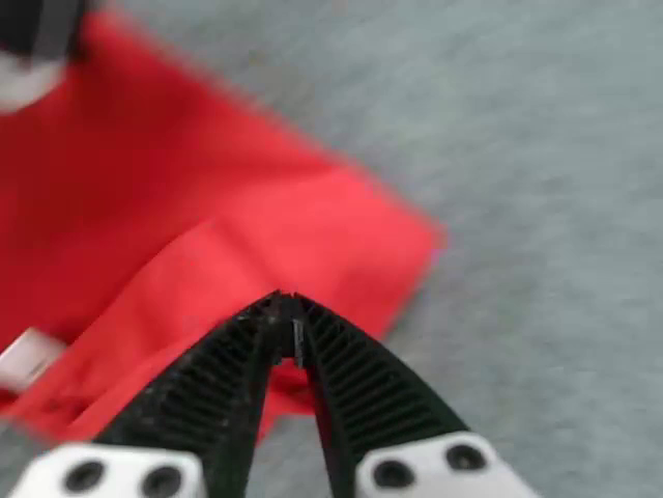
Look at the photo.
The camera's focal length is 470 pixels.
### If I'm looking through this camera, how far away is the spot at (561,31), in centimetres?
24.7 cm

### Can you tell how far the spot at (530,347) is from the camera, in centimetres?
24.2 cm

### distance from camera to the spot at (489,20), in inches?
9.3 in

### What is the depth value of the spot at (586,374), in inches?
9.9 in

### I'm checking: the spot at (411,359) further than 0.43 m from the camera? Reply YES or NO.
NO

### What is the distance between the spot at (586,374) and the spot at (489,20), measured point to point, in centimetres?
19.0 cm

